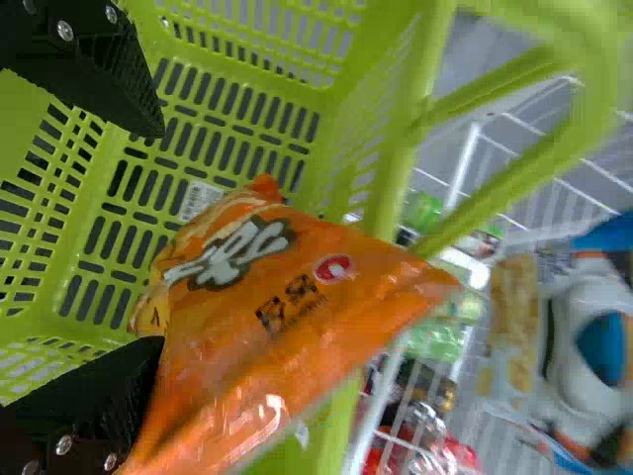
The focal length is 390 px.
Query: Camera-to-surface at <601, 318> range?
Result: 0.298 m
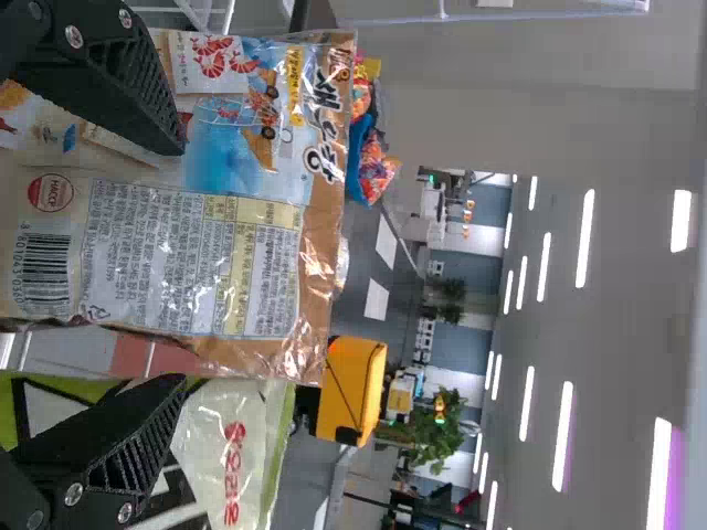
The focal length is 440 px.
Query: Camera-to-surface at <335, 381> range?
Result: 3.158 m
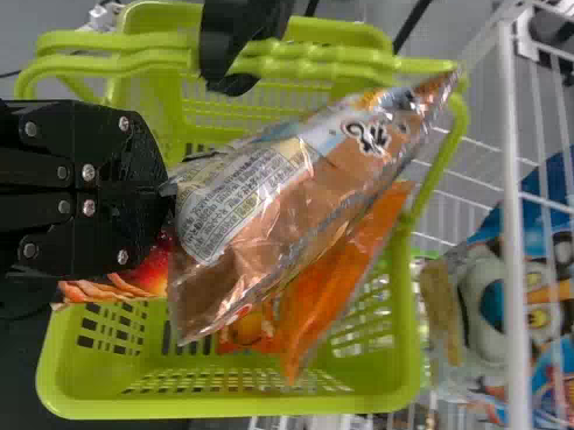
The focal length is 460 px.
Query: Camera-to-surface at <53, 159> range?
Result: 0.122 m
